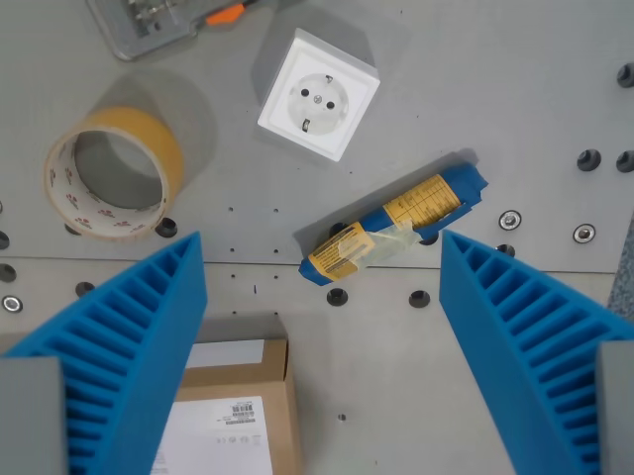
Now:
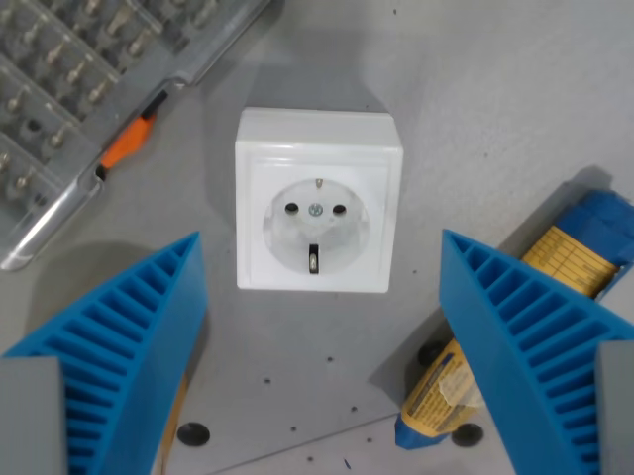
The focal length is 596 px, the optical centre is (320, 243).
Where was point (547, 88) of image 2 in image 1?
[463, 92]
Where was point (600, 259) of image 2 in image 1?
[455, 196]
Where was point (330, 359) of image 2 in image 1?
[276, 210]
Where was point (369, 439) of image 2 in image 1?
[276, 276]
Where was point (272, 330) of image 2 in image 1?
[250, 175]
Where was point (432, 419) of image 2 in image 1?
[326, 262]
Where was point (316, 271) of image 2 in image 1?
[306, 131]
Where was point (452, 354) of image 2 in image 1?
[353, 228]
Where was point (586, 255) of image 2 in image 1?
[448, 192]
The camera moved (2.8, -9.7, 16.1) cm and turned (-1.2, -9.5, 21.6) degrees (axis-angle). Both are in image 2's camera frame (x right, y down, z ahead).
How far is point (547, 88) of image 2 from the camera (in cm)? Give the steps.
Match in image 1: (463, 92)
Lens distortion: small
With the camera's turn undone = (463, 92) rotated by (1.2, 9.5, -21.6) degrees = (498, 8)
Shift in y = 8 - 88 = -80 px
Pixels from centre = 8 - 243 = -235 px
Depth = (focal length × move down - pixels from centre × move ahead) / shift = (596 × (-9.7) - (-235) × 16.1) / (-80) = (-5781.2 - (-3783.5)) / (-80) = -1997.7 / (-80) = 25.0 cm
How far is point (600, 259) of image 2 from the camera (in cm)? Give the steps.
Match in image 1: (455, 196)
Lens distortion: small
With the camera's turn undone = (455, 196) rotated by (1.2, 9.5, -21.6) degrees = (531, 113)
Shift in y = 113 - 259 = -146 px
Pixels from centre = 113 - 243 = -130 px
Depth = (focal length × move down - pixels from centre × move ahead) / shift = (596 × (-9.7) - (-130) × 16.1) / (-146) = (-5781.2 - (-2093)) / (-146) = -3688.2 / (-146) = 25.3 cm
